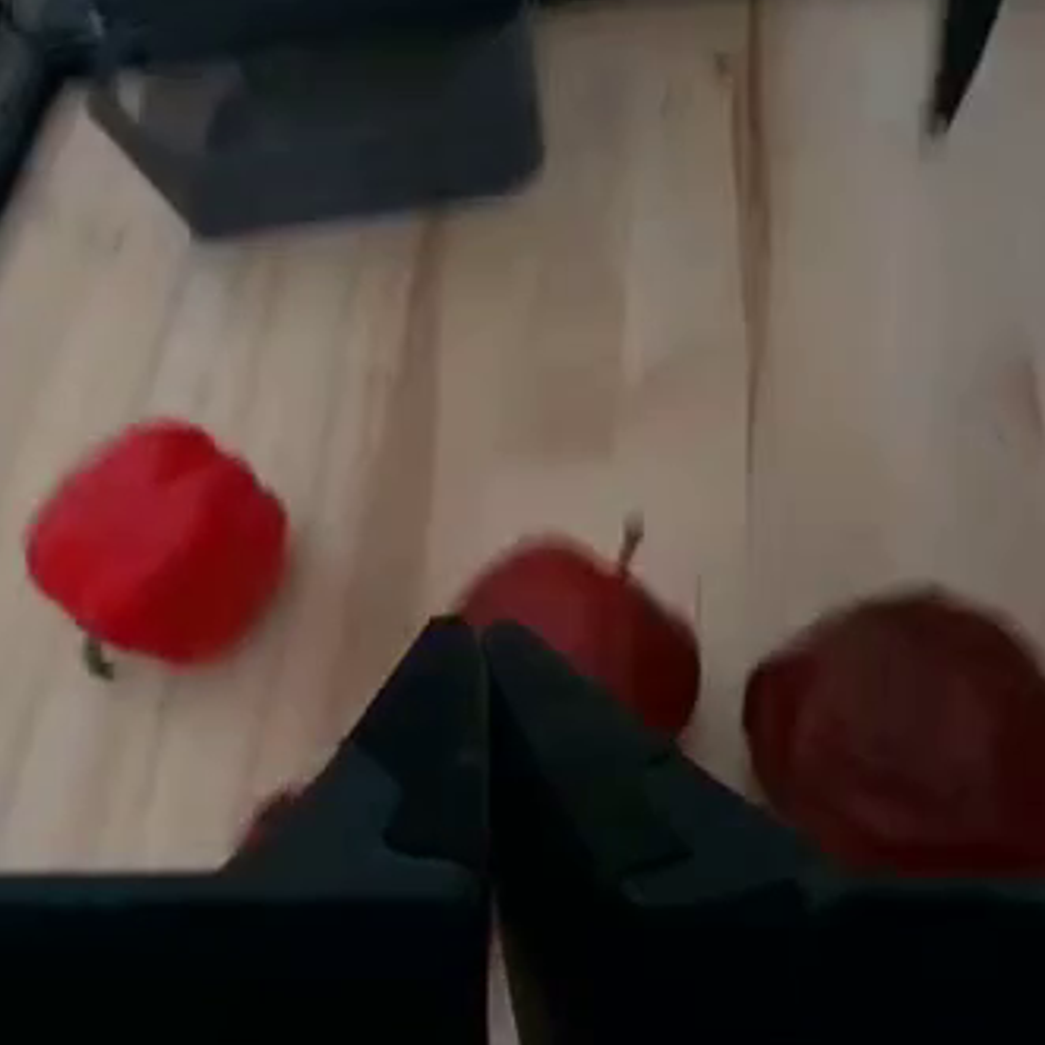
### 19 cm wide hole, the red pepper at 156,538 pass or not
Yes

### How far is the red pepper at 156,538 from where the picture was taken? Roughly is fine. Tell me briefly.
The red pepper at 156,538 lies at roughly 33 cm from the camera.

